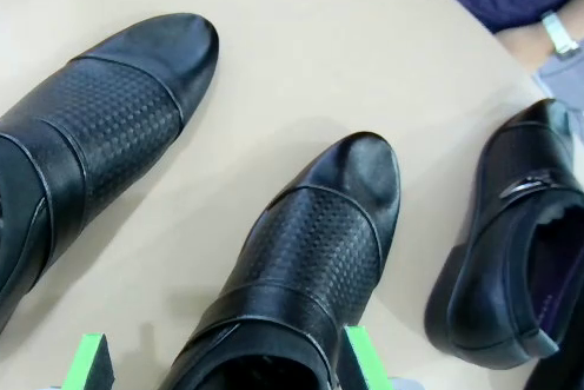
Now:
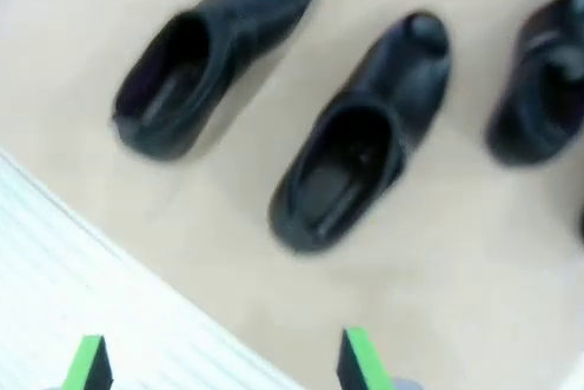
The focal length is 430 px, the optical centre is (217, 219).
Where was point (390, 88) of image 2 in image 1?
[314, 290]
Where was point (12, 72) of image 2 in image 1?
out of view
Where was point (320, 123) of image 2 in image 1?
[194, 372]
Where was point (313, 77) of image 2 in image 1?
[186, 233]
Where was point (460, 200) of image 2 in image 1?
out of view
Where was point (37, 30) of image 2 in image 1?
out of view
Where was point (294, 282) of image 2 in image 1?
out of view
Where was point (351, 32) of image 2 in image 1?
[250, 160]
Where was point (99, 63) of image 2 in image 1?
out of view
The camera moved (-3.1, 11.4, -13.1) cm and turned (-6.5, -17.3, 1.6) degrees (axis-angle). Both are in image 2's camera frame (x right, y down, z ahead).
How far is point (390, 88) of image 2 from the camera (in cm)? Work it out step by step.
In image 1: (314, 290)
Lens distortion: too large to triangulate
Depth ≈ 31.3 cm
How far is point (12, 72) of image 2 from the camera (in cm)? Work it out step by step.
In image 1: out of view, so can't triangulate
Depth ≈ 44.0 cm
